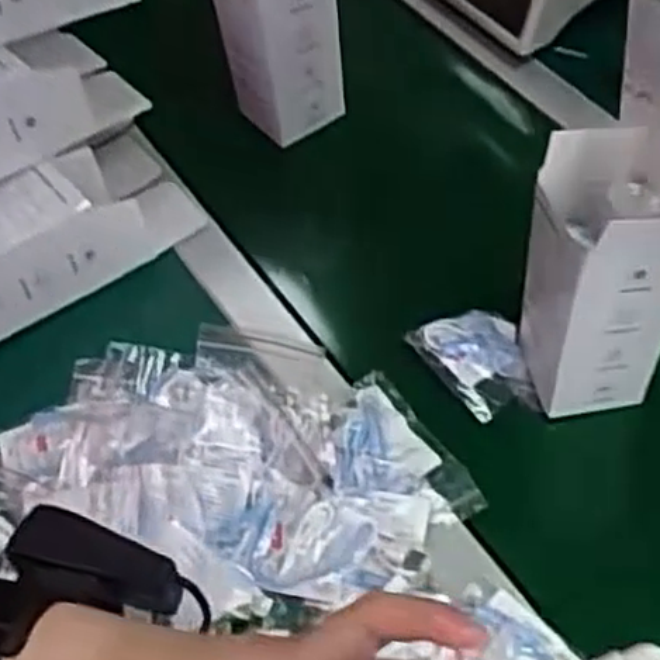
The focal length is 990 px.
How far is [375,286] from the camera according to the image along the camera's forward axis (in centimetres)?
95.7

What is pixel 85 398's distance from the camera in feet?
2.32

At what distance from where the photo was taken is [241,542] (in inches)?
25.05

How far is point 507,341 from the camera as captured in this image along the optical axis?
2.321ft

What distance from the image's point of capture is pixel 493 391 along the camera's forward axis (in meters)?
0.69

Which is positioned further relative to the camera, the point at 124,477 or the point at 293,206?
the point at 293,206

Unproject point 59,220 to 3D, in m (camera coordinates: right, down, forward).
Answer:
(-0.205, -0.084, 0.764)

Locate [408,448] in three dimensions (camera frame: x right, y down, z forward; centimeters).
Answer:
(5.4, 8.0, 67.2)

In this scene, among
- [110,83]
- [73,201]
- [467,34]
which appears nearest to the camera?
[73,201]

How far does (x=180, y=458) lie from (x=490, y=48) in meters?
0.51

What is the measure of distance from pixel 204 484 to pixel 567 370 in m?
0.25

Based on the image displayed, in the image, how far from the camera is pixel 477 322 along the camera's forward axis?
2.342 ft

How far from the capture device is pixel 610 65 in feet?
2.98

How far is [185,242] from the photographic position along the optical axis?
2.620 feet

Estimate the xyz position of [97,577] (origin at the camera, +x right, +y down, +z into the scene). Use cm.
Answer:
(-9.3, 10.0, 41.0)

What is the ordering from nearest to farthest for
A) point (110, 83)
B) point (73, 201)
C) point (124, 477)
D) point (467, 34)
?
point (124, 477), point (73, 201), point (110, 83), point (467, 34)

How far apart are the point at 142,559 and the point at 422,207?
0.57m

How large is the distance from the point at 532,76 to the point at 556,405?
1.182 feet

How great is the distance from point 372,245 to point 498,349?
278 mm

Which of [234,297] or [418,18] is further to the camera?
[418,18]

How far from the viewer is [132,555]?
16.35 inches

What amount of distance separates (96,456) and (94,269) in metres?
0.17

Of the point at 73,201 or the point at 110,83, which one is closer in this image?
the point at 73,201
